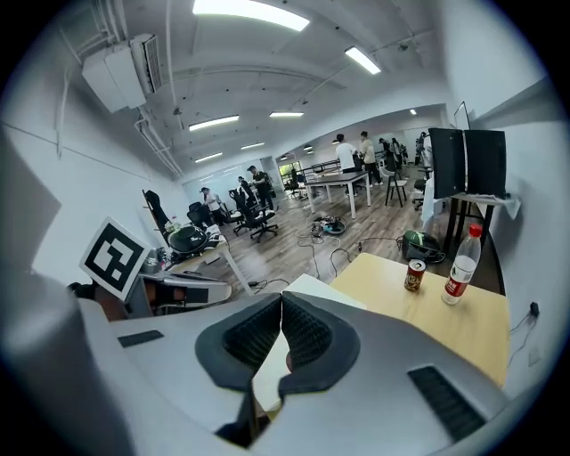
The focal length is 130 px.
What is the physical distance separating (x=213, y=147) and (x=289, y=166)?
135.29 inches

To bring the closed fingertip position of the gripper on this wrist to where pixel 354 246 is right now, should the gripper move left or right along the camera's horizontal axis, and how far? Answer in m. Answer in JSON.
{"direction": "right", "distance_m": 0.969}

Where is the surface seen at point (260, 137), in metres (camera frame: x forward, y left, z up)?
(5.417, 1.008, 3.952)

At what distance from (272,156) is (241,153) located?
1386 millimetres

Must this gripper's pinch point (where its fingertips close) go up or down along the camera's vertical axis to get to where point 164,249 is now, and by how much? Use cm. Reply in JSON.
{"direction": "down", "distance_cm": 20.8}

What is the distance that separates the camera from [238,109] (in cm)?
338.9

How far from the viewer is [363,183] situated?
151.51 inches

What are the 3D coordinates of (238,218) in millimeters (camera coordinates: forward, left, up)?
(3362, 1149, 162)

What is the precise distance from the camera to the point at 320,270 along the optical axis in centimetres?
149.6

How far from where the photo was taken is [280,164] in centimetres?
558.7

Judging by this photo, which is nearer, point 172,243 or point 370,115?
point 172,243

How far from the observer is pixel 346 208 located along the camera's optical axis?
2.855m

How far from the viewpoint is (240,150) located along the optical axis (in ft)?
17.248

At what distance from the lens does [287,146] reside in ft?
17.940

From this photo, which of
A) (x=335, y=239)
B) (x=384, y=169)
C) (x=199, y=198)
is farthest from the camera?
(x=199, y=198)

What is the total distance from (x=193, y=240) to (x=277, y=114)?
3.976 meters

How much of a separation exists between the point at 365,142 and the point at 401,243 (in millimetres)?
3521

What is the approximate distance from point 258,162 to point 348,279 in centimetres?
609.5

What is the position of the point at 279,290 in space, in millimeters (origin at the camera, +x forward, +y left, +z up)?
(1406, 40, -733)

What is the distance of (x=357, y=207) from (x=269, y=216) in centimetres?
193.1

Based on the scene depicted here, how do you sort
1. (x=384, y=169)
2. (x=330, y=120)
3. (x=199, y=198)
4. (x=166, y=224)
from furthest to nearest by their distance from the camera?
(x=199, y=198), (x=330, y=120), (x=384, y=169), (x=166, y=224)

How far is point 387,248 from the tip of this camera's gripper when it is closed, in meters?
1.842

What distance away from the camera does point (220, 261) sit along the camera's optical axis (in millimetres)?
2453

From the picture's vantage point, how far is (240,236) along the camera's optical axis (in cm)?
329.0

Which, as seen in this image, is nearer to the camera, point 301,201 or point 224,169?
point 301,201

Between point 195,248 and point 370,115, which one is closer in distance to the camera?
point 195,248

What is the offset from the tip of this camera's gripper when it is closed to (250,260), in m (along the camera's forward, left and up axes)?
(2.057, 0.528, -0.540)
